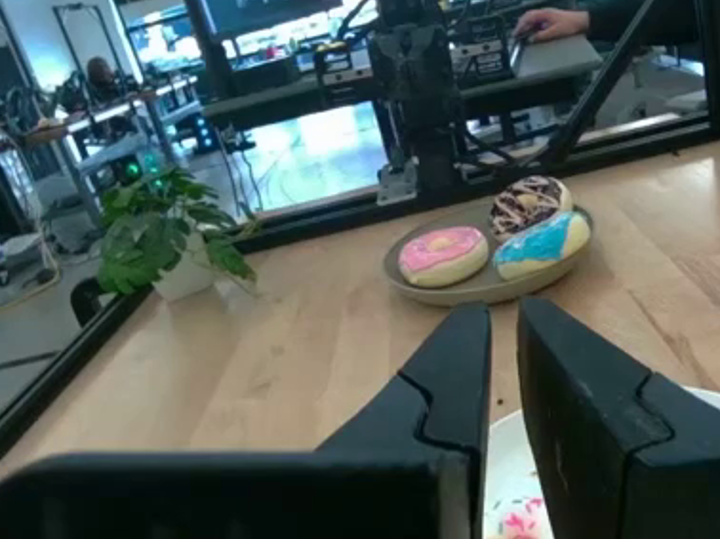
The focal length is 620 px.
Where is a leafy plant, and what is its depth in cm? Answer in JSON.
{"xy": [160, 208], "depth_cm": 64.3}
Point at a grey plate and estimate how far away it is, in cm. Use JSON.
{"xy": [482, 288], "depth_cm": 48.5}
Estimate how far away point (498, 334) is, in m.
0.46
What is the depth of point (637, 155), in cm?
73.1
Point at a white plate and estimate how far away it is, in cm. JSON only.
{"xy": [517, 517], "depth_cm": 29.3}
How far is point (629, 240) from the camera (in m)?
0.55
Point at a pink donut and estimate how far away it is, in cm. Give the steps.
Pixel: (444, 256)
Edge pixels: (401, 267), (486, 246)
Span in the image = sqrt((486 - 401)^2 + (267 - 246)^2) = 88 px
True span ≈ 7.6 cm
Depth = focal length * true span / span in the image = 620 * 7.6 / 88 = 53.5 cm
